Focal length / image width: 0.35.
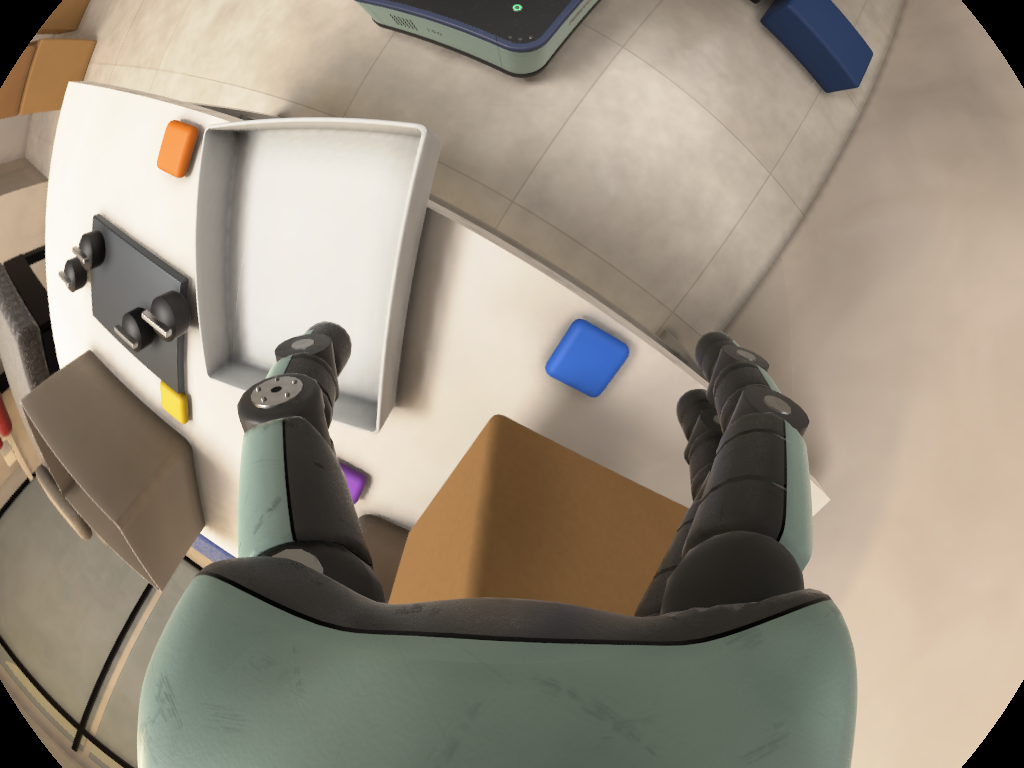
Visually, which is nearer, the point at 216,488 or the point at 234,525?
the point at 216,488

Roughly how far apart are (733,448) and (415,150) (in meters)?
0.285

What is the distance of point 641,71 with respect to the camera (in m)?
0.686

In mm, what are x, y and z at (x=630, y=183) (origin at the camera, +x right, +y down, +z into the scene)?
(336, -569, 863)

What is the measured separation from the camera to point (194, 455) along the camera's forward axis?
426mm

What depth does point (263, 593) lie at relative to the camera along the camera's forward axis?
3.0 cm

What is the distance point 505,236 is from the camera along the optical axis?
758 millimetres

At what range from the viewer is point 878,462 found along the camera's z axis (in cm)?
41.1

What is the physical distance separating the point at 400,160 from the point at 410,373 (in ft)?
0.638

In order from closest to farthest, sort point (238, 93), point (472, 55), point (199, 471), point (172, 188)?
1. point (172, 188)
2. point (199, 471)
3. point (472, 55)
4. point (238, 93)

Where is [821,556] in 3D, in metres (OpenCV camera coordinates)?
(0.596, 0.332, 0.444)

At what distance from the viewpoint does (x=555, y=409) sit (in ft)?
1.137

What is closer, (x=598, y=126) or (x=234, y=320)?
(x=234, y=320)

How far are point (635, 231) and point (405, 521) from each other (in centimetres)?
94.2

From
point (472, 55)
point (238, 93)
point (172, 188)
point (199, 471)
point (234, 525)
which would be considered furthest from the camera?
point (238, 93)

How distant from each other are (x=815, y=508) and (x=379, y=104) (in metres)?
1.409

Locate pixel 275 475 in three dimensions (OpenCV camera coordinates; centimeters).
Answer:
(-4.9, 1.9, 6.1)

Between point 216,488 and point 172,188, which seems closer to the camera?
point 172,188

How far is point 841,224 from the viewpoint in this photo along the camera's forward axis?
26.04 inches

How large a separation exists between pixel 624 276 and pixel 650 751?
1.094 m

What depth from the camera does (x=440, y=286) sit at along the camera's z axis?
11.47 inches

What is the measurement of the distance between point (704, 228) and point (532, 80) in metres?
0.664

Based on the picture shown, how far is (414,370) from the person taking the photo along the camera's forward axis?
33.2 centimetres
